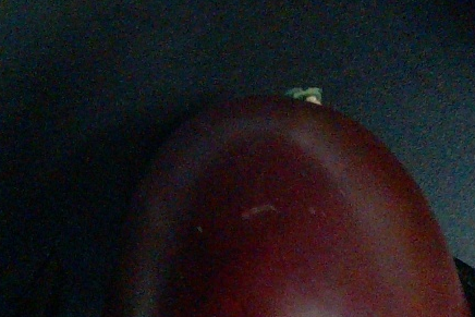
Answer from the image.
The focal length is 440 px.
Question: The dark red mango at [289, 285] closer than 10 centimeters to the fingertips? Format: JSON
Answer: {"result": true}

